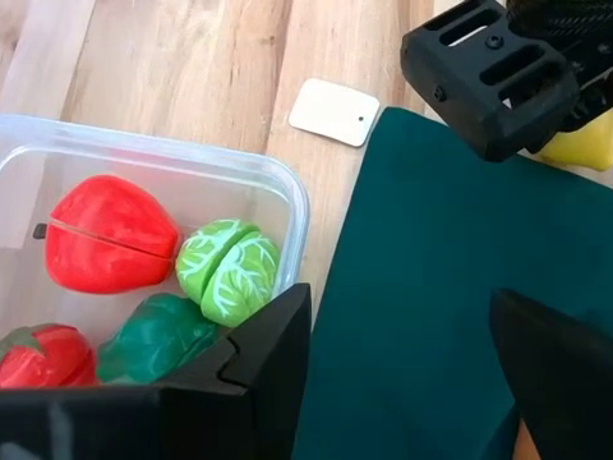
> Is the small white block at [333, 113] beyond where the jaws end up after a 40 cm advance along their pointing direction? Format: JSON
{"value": false}
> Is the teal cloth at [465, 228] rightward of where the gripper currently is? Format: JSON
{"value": true}
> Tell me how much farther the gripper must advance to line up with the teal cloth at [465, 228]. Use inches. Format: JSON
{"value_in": 4.9}
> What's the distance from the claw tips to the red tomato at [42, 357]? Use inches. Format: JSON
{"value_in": 6.9}
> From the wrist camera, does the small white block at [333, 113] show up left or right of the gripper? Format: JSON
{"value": "left"}
